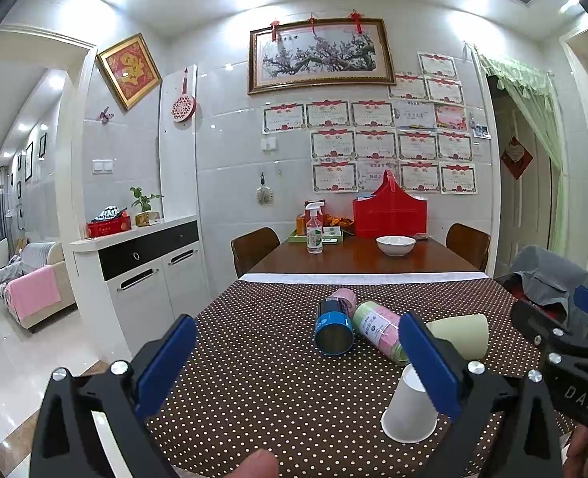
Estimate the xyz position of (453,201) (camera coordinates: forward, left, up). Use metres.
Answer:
(1.356, -1.041, 0.253)

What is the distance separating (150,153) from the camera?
1.59m

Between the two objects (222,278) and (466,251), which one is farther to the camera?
(222,278)

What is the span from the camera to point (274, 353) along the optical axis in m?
0.41

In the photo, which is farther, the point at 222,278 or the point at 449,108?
the point at 222,278

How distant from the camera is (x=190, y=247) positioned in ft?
5.30

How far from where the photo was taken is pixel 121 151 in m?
1.28

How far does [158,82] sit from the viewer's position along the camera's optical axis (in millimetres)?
1511

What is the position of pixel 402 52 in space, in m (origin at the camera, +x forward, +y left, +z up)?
(1.200, -0.734, 1.277)

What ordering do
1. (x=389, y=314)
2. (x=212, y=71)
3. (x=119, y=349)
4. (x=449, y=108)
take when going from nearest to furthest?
(x=389, y=314)
(x=119, y=349)
(x=449, y=108)
(x=212, y=71)

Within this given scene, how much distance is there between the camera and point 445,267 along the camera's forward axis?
0.75m

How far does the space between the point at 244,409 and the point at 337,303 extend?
25.8cm

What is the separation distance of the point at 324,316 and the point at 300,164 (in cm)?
126.1

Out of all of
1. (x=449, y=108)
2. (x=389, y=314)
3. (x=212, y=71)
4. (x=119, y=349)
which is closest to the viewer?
(x=389, y=314)

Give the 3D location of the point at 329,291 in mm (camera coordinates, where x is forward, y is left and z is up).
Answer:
(664, -96, -143)

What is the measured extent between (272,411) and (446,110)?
1779 millimetres

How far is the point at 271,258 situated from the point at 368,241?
0.53 meters

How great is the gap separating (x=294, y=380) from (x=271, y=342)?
11.5 cm

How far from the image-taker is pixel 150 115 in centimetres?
152.0

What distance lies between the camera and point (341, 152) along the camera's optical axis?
145.1 cm

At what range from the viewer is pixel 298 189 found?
1.55 m

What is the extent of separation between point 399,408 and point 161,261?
142.9cm

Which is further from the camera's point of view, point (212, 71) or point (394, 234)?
point (212, 71)
